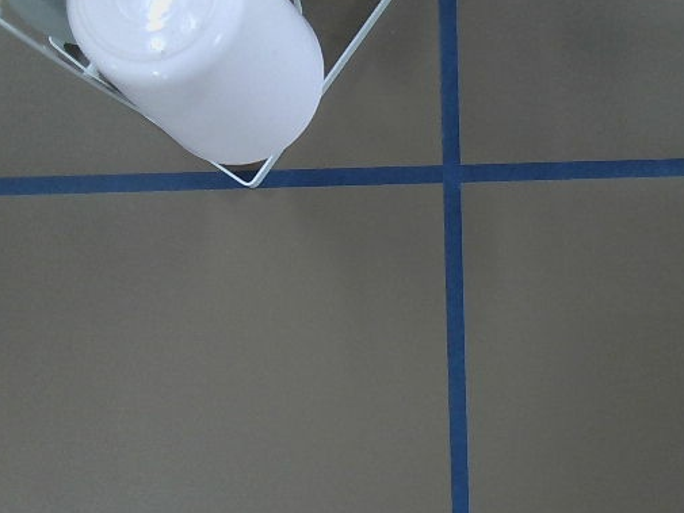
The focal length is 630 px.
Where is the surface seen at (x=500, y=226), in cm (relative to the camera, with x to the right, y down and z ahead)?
(8.9, -1.7, 35.2)

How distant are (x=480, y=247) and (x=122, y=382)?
0.709 feet

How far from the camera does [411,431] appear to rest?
0.355 m

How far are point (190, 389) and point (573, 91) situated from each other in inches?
10.78

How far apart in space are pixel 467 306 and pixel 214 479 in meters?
0.175

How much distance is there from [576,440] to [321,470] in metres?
0.147

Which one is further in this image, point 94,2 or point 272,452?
point 272,452

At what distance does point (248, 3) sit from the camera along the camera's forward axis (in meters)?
0.199

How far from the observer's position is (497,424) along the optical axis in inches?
13.90

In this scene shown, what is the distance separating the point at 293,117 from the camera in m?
0.254

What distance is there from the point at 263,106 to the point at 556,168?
0.190 metres

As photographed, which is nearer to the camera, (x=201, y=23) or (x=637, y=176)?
(x=201, y=23)

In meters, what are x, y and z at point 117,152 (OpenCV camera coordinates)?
(-0.125, -0.058, 0.361)

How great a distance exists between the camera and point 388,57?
353mm

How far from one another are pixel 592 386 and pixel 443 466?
9.6 cm

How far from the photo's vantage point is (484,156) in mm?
352

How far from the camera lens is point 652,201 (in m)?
0.348

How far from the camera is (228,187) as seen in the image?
358 millimetres

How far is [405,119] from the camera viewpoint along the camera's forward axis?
13.91 inches

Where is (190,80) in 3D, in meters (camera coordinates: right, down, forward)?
(-0.046, -0.054, 0.198)

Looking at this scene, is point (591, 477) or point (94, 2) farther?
point (591, 477)
